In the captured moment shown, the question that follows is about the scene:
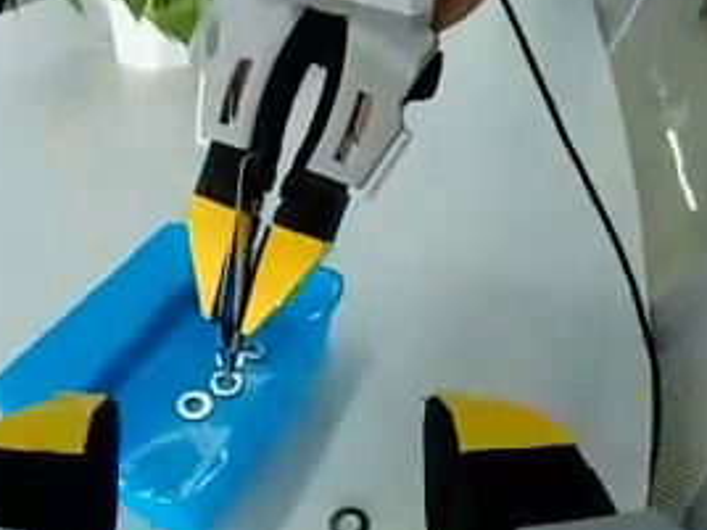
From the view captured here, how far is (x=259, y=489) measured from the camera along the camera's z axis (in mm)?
266

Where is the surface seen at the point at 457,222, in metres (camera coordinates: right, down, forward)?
(0.086, -0.033, 0.455)

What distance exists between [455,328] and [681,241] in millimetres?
1810

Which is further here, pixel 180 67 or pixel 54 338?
pixel 180 67

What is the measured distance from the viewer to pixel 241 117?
19.8 centimetres

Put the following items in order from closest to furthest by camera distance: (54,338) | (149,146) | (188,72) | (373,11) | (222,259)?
(373,11) < (222,259) < (54,338) < (149,146) < (188,72)

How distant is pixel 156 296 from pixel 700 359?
14.31 inches

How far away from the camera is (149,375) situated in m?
0.310

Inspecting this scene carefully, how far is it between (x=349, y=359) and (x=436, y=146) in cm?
29.3

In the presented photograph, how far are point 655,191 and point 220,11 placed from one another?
7.352 ft

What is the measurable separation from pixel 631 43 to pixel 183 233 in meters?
4.023

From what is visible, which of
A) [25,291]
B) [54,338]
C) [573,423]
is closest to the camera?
[54,338]

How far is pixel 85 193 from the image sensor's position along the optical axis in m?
0.446

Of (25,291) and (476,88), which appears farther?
(476,88)

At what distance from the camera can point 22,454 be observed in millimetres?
78

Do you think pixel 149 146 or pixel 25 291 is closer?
pixel 25 291

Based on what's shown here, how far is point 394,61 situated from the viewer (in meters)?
0.188

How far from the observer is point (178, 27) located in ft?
1.876

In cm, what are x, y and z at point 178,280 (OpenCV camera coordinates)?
(-11.4, 1.2, 35.3)

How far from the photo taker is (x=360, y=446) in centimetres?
29.2

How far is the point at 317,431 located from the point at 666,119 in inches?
114.79

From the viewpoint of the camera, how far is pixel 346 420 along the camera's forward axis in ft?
0.998

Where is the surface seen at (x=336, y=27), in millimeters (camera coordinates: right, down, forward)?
(-5, -90, 200)
